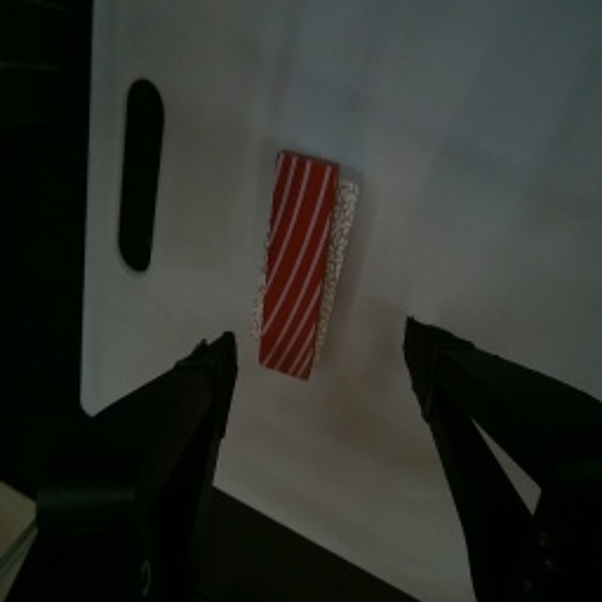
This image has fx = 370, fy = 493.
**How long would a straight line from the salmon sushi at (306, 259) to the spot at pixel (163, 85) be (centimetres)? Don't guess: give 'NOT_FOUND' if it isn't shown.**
11.0cm.

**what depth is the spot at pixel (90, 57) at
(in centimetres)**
20.3cm.

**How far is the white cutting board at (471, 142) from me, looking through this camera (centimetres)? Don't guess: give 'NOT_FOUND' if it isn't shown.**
16.1cm.

